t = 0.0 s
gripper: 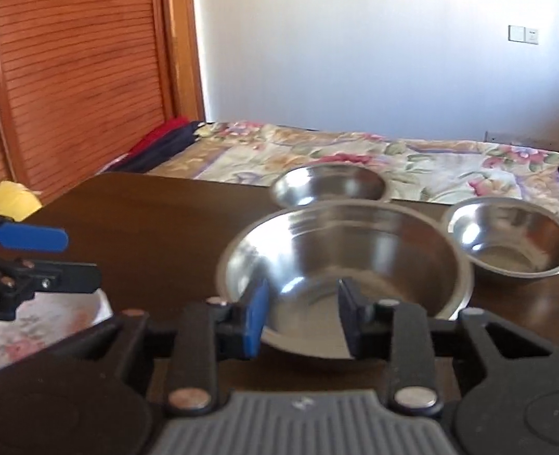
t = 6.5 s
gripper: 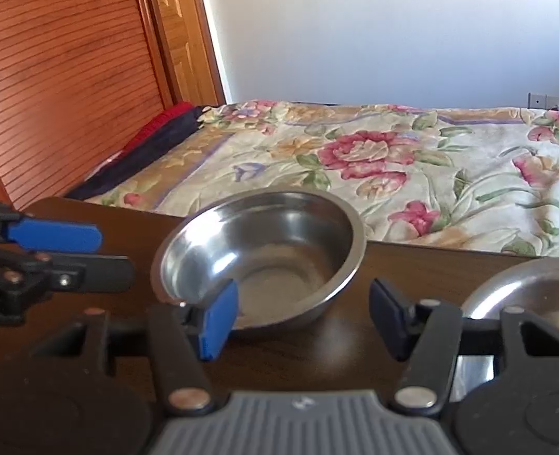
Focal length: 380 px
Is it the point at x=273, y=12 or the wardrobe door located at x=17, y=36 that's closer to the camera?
the wardrobe door located at x=17, y=36
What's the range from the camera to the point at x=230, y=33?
about 2053 millimetres
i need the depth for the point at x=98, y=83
about 1002 millimetres
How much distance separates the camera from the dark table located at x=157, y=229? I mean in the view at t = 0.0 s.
about 436 millimetres
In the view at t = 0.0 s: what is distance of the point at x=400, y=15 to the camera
about 1721 millimetres
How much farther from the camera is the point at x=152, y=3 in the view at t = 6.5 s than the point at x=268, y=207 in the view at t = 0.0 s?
624 millimetres
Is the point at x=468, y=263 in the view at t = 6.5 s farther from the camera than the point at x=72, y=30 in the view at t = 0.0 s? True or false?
false
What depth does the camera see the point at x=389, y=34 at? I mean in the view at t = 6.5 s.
about 1660 millimetres
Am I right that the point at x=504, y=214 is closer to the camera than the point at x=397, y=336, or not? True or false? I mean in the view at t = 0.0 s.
false
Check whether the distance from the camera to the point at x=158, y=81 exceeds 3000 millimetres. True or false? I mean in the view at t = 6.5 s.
false
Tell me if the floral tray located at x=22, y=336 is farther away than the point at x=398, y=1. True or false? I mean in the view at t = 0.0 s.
false
